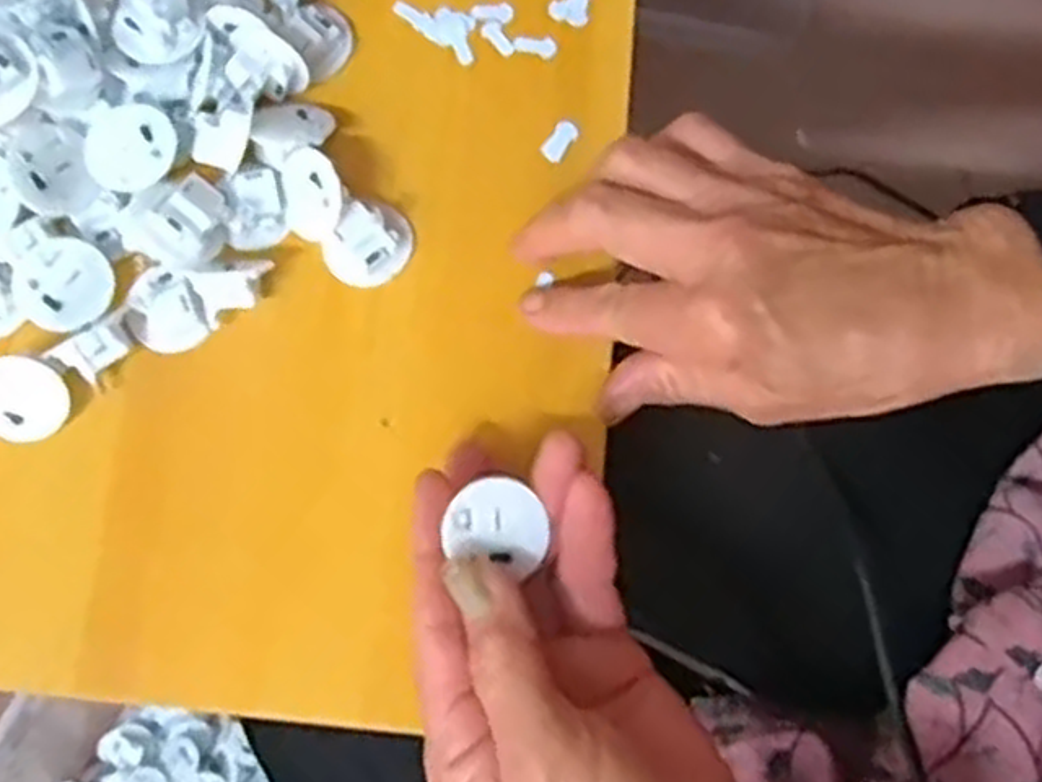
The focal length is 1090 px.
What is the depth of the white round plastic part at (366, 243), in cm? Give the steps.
Opposite edges: (392, 208), (341, 283)
Real size ≈ 3.3 cm
Apparent size = √((392 − 341)² + (283 − 208)²) = 91 px
Distance = focal length × real size / apparent size = 1090 × 3.3 / 91 = 39.5 cm
